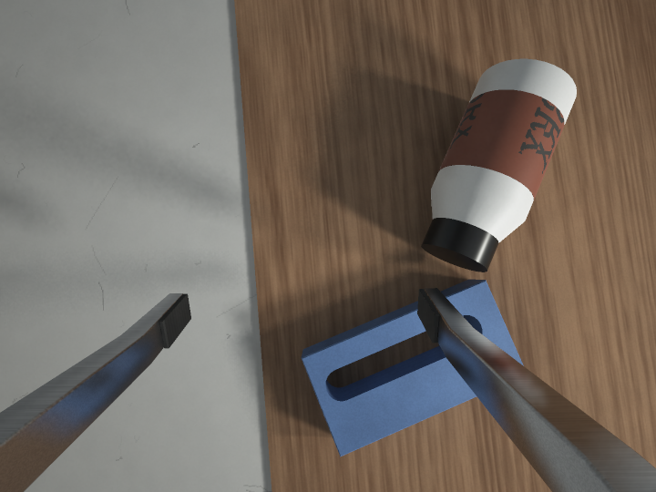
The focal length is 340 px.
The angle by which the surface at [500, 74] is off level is 52°.
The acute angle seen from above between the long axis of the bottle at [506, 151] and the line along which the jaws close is 64°.
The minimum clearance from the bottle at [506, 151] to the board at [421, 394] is 4 mm.
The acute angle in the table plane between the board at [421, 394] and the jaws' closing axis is 21°.
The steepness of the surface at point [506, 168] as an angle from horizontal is 5°.
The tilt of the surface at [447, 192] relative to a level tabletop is 62°.
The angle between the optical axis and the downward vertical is 5°.
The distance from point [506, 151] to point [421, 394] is 109 mm.
